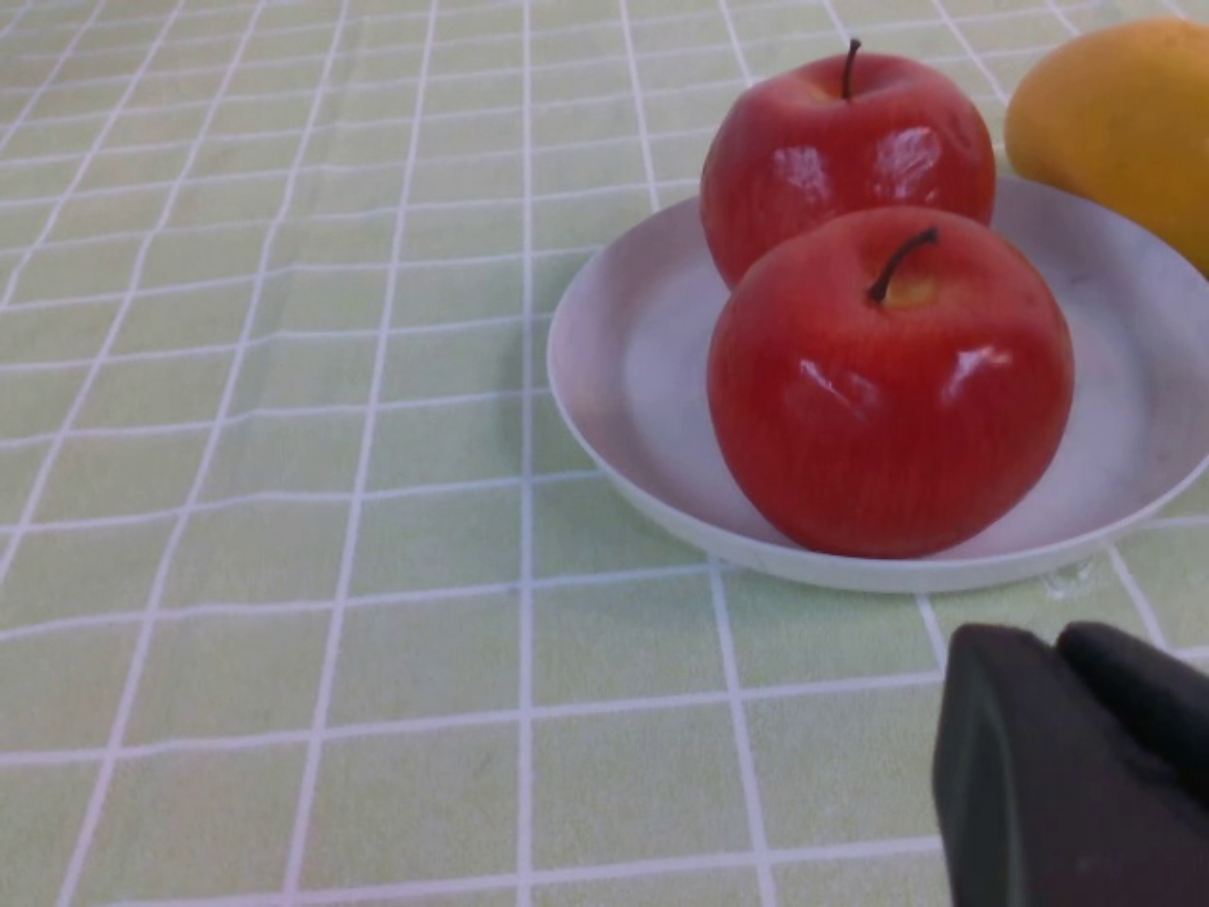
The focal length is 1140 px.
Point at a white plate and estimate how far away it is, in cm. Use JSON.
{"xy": [631, 329], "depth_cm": 35.4}
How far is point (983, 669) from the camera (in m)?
0.102
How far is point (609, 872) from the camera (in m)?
0.228
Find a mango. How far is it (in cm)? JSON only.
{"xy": [1106, 123], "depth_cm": 34.2}
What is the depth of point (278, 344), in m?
0.377
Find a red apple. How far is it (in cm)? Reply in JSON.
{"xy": [892, 373], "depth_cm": 23.1}
